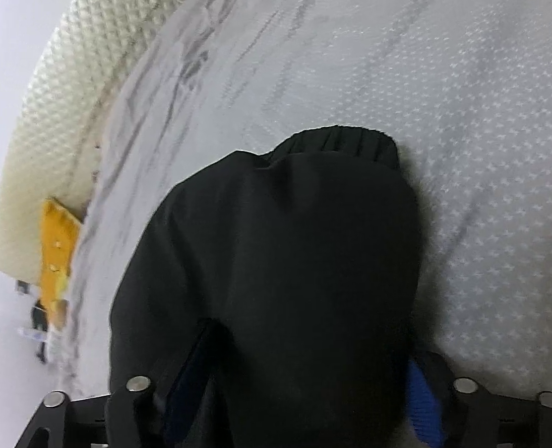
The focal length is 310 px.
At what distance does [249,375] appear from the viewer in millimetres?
90

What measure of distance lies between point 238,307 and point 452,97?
0.164m

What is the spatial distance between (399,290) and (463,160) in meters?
0.084

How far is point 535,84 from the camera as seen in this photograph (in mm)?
112

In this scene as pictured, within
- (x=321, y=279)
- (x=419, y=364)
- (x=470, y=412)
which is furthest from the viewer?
(x=321, y=279)

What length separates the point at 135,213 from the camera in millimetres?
541

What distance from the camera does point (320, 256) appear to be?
0.332 ft

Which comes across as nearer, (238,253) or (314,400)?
(314,400)

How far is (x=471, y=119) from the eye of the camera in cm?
13.9

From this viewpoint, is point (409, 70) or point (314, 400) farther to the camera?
point (409, 70)

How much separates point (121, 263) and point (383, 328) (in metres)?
0.546

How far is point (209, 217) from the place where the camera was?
132 mm

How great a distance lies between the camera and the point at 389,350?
0.091 m

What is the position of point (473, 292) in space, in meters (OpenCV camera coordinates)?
(0.087, 0.029, 0.116)

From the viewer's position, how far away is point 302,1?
346 millimetres

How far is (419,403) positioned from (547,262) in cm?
8.7

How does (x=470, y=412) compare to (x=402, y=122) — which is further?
(x=402, y=122)

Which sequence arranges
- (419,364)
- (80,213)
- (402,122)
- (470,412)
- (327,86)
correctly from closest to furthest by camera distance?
(470,412) < (419,364) < (402,122) < (327,86) < (80,213)

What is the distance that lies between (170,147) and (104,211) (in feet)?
1.371

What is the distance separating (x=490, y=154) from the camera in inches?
4.97

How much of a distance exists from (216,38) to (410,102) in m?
0.538

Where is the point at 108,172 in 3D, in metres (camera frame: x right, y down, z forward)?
(-0.500, -0.160, 0.824)

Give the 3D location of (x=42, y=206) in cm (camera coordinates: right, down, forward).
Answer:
(-116.1, -10.7, 121.6)
